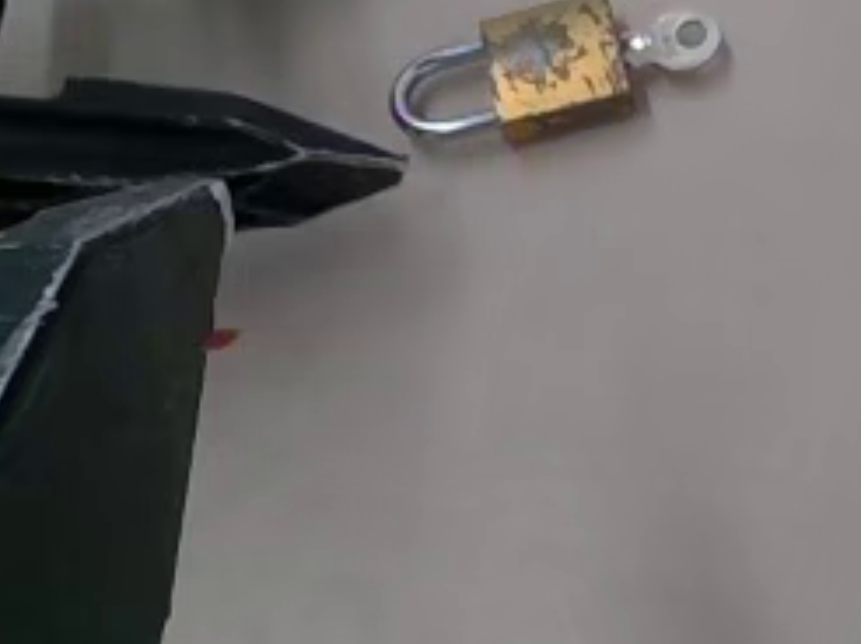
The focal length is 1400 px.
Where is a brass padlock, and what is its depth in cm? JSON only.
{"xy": [561, 61], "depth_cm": 23.4}
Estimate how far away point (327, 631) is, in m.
0.190
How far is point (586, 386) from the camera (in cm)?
20.3
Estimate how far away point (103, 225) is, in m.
0.083
